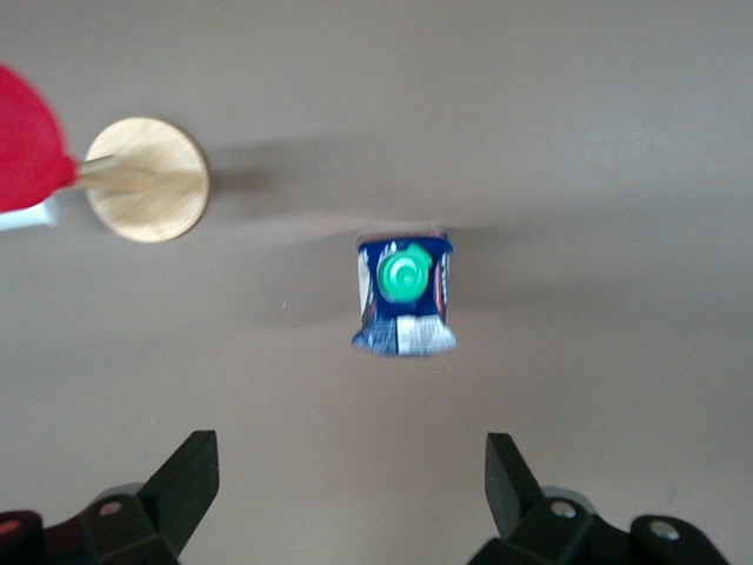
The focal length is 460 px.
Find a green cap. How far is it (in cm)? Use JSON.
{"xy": [404, 270], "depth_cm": 27.7}
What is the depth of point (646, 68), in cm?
44.3
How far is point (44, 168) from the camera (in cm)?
21.4
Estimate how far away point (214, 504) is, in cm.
53.3
